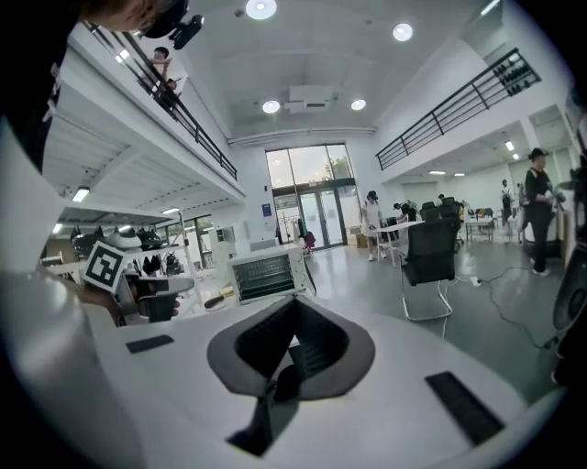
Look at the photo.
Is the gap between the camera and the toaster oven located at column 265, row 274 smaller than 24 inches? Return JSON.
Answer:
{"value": false}
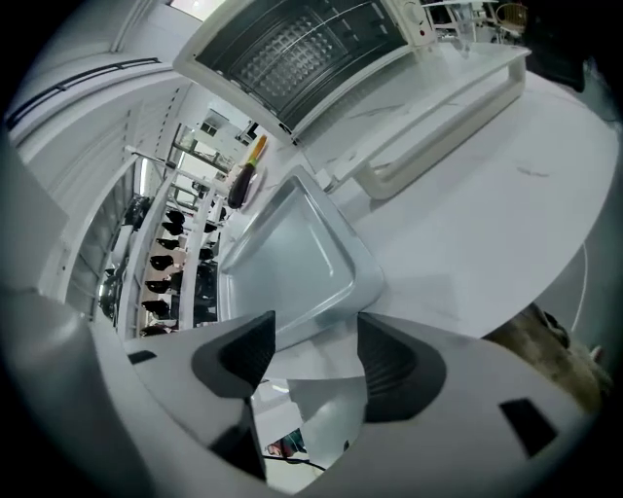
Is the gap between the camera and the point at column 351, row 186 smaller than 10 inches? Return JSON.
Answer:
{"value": true}
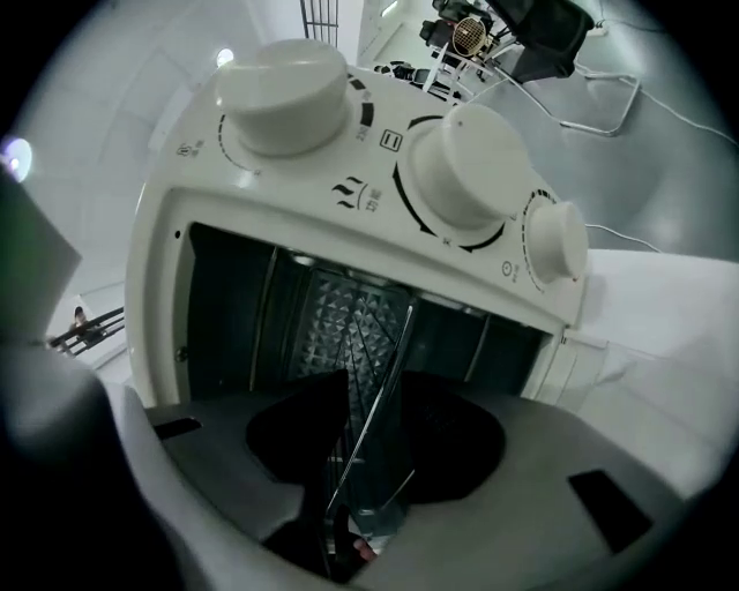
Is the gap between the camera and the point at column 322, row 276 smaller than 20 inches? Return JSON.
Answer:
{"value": true}
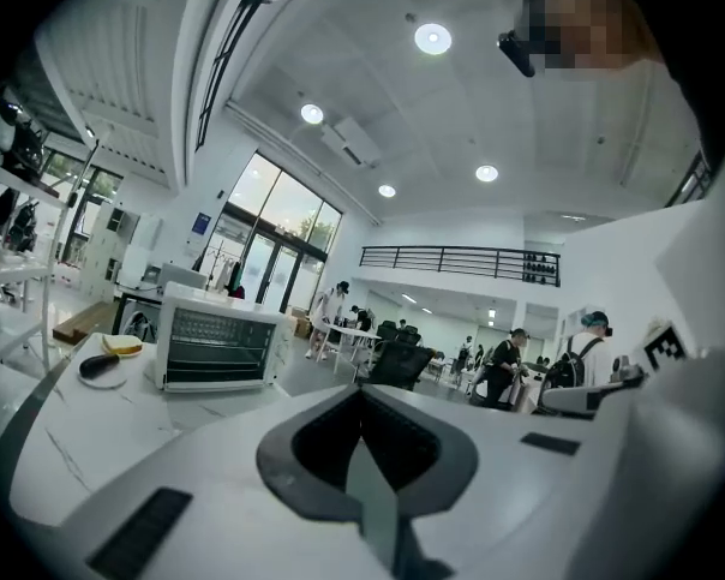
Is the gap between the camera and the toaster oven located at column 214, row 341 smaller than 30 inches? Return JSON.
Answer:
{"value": true}
